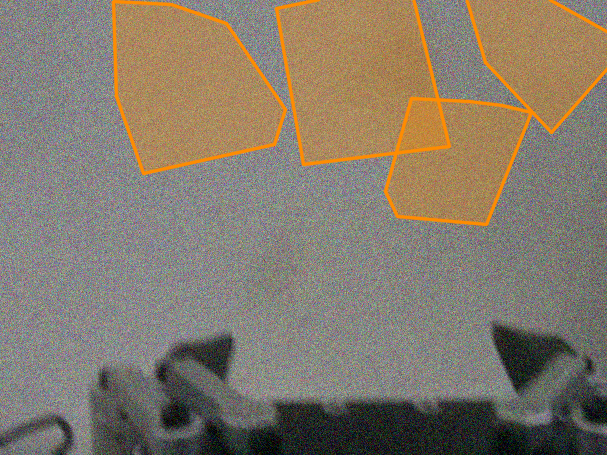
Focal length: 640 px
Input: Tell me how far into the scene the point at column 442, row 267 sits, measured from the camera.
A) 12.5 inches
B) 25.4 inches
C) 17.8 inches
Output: B
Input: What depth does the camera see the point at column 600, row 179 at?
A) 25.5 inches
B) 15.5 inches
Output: A
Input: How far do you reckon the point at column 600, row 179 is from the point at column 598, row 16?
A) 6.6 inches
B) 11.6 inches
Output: A
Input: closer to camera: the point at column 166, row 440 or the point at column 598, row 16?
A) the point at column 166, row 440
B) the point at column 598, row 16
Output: A
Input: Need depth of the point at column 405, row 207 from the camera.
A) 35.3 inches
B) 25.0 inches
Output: B
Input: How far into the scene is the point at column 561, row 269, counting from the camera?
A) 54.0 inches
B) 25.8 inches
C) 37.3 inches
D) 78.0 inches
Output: B
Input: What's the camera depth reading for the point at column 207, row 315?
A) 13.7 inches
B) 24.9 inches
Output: B
